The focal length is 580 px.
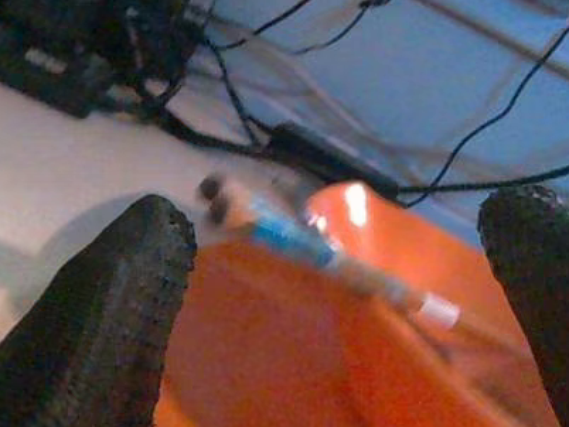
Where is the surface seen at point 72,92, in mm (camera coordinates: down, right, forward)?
(-79, -138, 373)

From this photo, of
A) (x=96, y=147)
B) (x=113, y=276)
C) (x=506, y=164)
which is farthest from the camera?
(x=506, y=164)

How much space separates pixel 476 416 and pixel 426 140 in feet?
1.404

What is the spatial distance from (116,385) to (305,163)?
0.457 meters

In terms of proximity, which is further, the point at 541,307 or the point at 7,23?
the point at 7,23

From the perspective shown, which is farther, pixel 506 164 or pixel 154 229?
pixel 506 164

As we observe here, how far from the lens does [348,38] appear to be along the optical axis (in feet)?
1.844

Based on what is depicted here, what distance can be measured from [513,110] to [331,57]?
7.19 inches

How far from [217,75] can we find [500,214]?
52.6 cm

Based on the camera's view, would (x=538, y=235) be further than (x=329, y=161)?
No

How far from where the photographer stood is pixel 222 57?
2.005 ft

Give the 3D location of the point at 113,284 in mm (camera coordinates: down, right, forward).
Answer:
(9, -21, 73)

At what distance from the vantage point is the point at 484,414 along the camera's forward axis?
14.6 centimetres

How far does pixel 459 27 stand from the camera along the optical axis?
51.9 centimetres

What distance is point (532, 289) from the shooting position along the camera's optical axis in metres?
0.089

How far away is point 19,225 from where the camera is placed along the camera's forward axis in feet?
0.768

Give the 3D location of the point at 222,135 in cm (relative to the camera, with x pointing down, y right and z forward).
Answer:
(-7.1, -5.6, 52.3)

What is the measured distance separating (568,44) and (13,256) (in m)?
0.467

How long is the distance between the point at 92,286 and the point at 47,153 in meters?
0.263

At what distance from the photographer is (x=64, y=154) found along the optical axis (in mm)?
322

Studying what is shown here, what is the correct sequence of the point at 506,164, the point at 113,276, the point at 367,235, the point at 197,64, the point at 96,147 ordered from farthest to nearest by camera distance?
1. the point at 197,64
2. the point at 506,164
3. the point at 96,147
4. the point at 367,235
5. the point at 113,276

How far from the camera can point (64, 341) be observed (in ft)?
0.217

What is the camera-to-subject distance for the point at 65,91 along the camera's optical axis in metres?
0.372
